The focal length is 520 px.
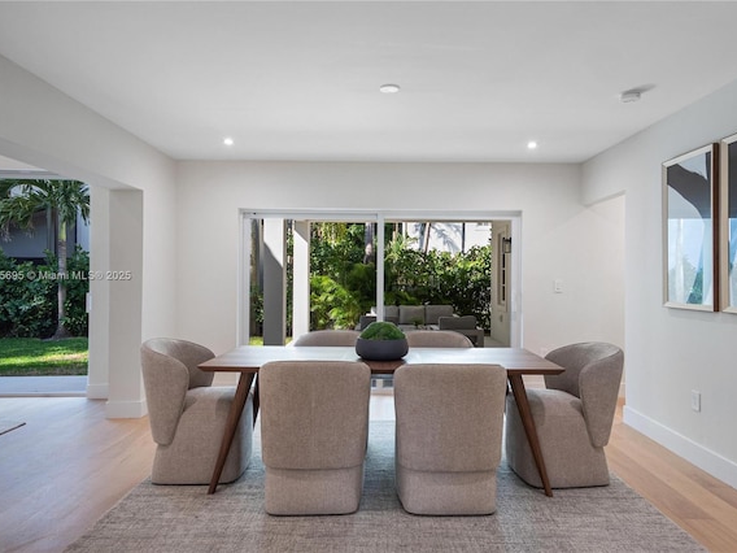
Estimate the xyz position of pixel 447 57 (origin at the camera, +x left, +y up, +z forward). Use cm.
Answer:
(-41, 115, 273)

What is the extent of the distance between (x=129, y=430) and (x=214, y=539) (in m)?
2.14

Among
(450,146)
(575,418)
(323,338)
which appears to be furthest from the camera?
(450,146)

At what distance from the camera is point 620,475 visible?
3.08m

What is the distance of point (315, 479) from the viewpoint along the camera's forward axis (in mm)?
2507

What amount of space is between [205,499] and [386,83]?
2517mm

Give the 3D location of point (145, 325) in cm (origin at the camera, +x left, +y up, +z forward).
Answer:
(192, -42, 456)

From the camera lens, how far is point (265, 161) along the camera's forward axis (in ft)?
17.4

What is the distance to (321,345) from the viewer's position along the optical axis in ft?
12.4

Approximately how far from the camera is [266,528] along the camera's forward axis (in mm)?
2400

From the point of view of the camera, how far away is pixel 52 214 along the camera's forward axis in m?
5.33

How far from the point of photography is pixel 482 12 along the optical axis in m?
2.25

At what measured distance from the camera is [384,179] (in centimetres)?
529

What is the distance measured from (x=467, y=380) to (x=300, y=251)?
11.3 feet

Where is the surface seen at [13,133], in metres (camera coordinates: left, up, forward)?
(1.91, 0.77, 2.86)

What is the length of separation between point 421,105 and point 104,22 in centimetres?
190

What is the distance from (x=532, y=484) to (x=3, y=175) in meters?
5.49

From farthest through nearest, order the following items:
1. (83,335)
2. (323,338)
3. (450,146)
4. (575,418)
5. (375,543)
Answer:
(83,335), (450,146), (323,338), (575,418), (375,543)

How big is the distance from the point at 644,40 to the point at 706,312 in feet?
5.64

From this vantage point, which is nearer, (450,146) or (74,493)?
(74,493)

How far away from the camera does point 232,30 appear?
2.46 meters

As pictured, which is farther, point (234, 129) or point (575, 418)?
point (234, 129)
